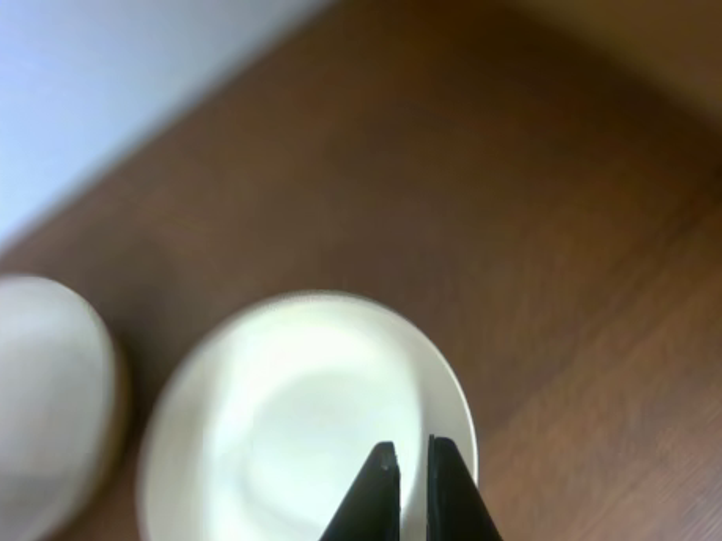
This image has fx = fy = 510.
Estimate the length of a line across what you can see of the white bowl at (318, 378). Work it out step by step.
Physical span ≈ 20.0 cm
Opposite edges: (148, 429), (472, 429)
Span in pixels = 472 − 148 = 324 px
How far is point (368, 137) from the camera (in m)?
0.418
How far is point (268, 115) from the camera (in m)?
0.448
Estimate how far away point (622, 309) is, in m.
0.328
